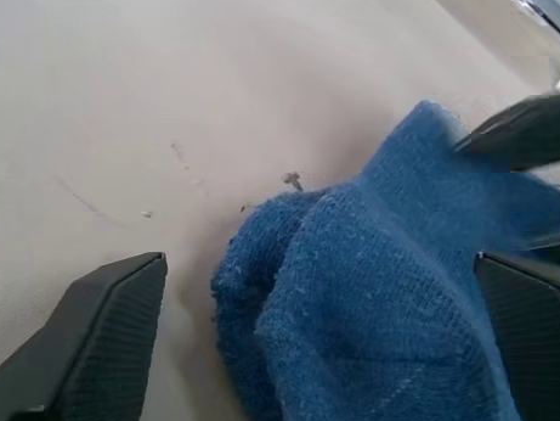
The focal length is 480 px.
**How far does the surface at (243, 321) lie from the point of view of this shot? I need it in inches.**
The surface at (243, 321) is at a depth of 4.2 inches.

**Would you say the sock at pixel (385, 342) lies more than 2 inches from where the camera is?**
yes

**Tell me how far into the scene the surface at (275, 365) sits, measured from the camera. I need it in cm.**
The surface at (275, 365) is at a depth of 9.1 centimeters.

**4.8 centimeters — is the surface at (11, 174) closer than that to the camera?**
no

